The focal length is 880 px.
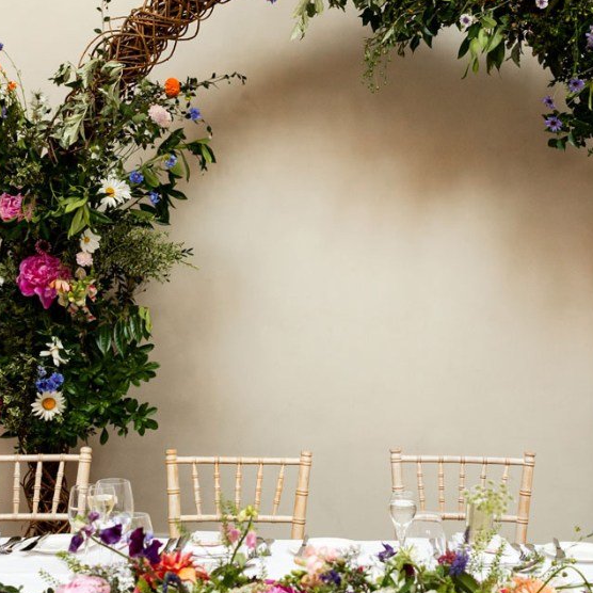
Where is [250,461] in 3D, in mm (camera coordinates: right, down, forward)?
(-114, 413, 2204)

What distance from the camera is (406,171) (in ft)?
9.84

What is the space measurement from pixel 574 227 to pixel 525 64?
0.57 m

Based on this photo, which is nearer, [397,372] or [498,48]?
[498,48]

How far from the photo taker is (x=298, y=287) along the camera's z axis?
3.01 m

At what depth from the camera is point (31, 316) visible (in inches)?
98.6

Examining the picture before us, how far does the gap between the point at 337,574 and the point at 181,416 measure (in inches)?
77.9

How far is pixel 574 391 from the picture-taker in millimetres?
2929

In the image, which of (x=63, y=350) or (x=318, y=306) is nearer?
(x=63, y=350)

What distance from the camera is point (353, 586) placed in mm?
1044

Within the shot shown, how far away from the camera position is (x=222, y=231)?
302cm

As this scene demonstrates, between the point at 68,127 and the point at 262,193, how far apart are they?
29.5 inches

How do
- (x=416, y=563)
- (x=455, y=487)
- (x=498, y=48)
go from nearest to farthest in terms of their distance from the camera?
(x=416, y=563) < (x=498, y=48) < (x=455, y=487)

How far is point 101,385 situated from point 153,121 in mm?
770

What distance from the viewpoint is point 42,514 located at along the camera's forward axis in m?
2.24

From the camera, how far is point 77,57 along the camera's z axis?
308cm

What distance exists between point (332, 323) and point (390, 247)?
1.07 ft

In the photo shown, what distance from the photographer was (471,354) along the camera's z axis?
297cm

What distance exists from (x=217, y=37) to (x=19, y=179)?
93 cm

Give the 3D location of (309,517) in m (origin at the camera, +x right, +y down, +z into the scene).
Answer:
(0.05, 0.75, 2.95)

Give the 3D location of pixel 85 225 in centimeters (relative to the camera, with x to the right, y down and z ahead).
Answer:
(-56, -19, 240)

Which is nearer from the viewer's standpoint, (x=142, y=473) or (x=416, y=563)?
(x=416, y=563)

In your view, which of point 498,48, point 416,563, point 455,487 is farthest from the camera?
point 455,487
